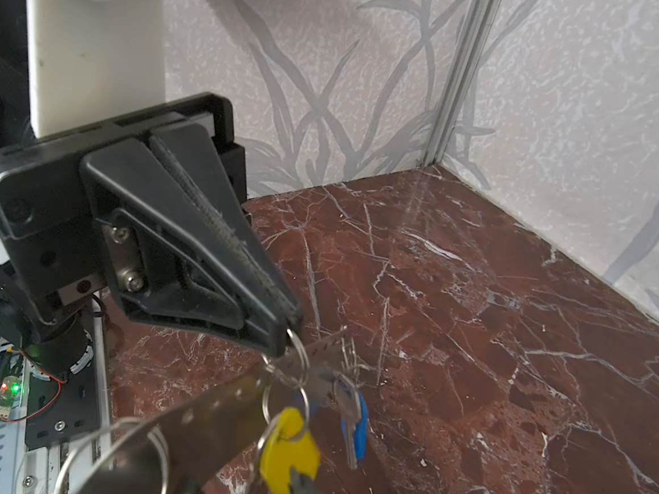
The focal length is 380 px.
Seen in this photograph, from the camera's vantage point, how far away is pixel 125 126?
0.134m

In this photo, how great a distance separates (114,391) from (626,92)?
77.6cm

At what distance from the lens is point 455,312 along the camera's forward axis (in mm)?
572

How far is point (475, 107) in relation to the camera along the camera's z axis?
2.813 feet

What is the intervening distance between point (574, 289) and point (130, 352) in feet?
2.063

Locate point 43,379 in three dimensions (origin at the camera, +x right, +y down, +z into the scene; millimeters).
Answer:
(-313, 136, 359)

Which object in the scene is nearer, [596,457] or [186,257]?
[186,257]

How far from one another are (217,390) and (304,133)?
0.711 metres

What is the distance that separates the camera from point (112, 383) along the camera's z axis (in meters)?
0.387

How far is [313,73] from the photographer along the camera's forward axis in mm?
712

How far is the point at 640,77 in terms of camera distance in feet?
2.118

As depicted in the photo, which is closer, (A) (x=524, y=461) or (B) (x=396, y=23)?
(A) (x=524, y=461)

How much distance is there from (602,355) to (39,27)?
2.114 ft

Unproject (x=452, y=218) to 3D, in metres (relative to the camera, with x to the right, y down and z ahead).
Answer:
(0.204, -0.044, 0.752)

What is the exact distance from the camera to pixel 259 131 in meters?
0.717

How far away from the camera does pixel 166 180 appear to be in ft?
0.372

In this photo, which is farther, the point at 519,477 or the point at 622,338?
the point at 622,338

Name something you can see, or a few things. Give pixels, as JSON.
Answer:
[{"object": "blue key", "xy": [353, 429]}, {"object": "yellow key", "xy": [288, 458]}]
